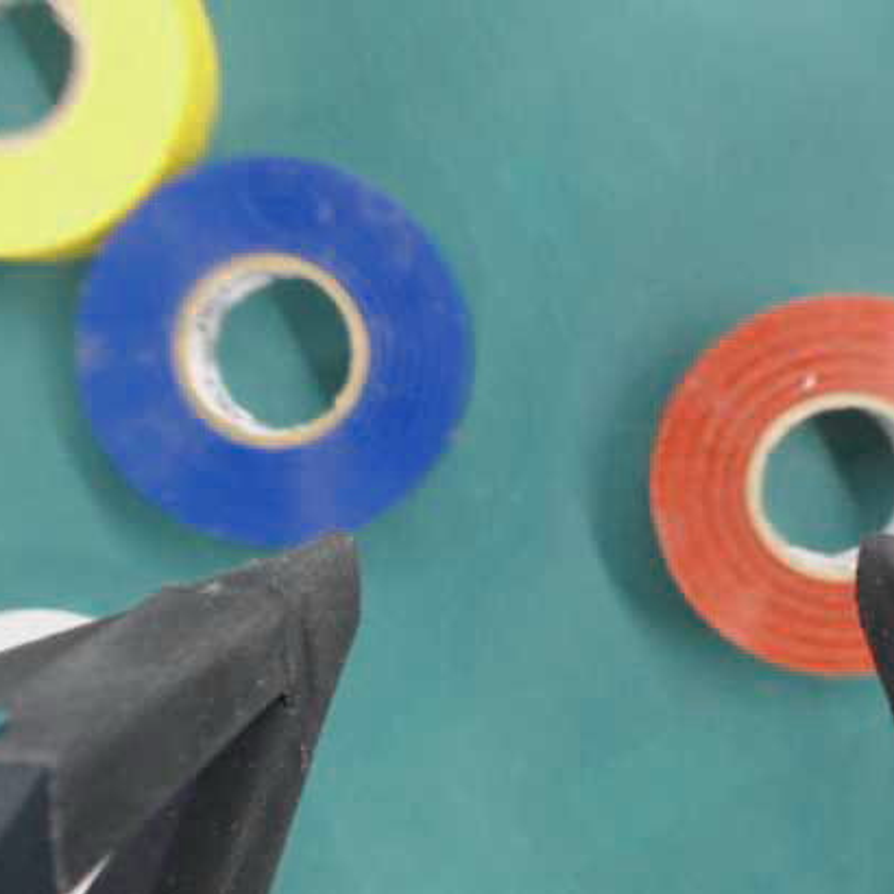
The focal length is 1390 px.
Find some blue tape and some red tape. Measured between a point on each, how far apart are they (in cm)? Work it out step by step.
Blue tape: pixel (234, 489), depth ≈ 27.0 cm
Red tape: pixel (884, 358), depth ≈ 26.7 cm
Gap across the image ≈ 12.9 cm
Depth gap = 27.0 - 26.7 = 0.3 cm
Straight-line distance = √(gap across the image² + depth gap²) = √(12.9² + 0.3²) = 12.9 cm
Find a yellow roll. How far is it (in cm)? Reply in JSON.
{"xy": [44, 190], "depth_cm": 26.6}
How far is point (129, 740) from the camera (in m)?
0.100
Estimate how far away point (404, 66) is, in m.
0.283
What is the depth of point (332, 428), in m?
0.270
